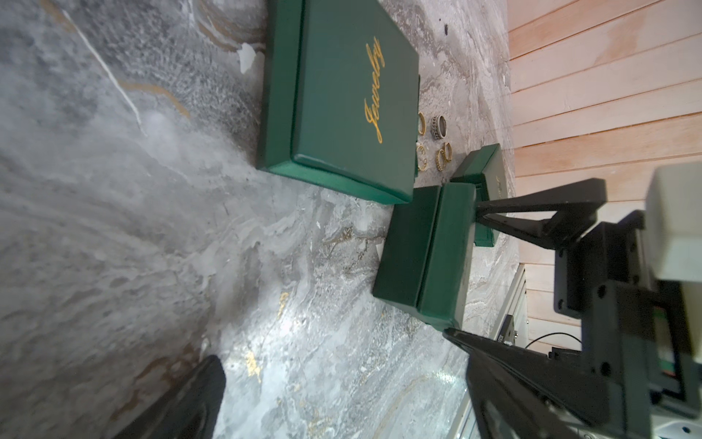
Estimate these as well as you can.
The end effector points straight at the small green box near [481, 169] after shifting 13.7 cm right and 2.3 cm up.
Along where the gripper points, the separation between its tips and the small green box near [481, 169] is 18.0 cm.
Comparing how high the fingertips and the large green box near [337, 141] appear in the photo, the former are lower.
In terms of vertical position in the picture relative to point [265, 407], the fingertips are further up.
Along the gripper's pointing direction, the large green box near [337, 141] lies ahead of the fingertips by 3.6 cm.
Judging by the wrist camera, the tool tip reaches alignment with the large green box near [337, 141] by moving up.
